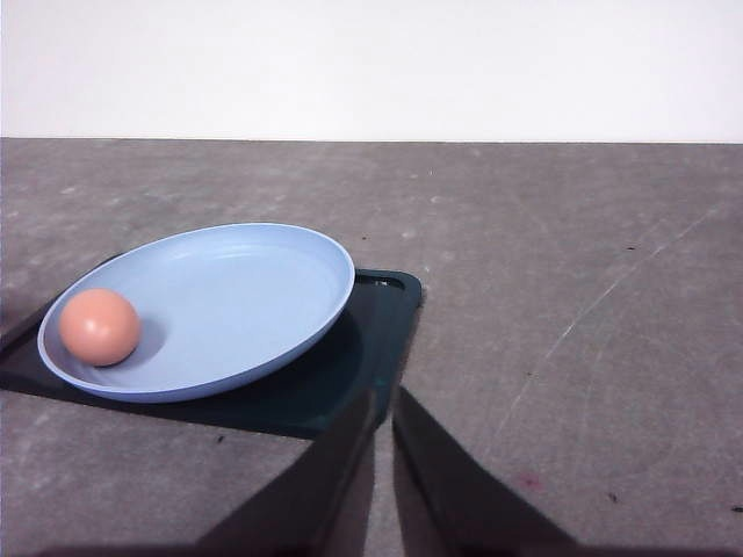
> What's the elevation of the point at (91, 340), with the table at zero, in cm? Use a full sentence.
The point at (91, 340) is 3.5 centimetres above the table.
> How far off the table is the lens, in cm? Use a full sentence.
The lens's height over the table is 21.7 centimetres.
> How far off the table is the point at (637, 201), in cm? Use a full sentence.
The point at (637, 201) is 0.0 centimetres above the table.
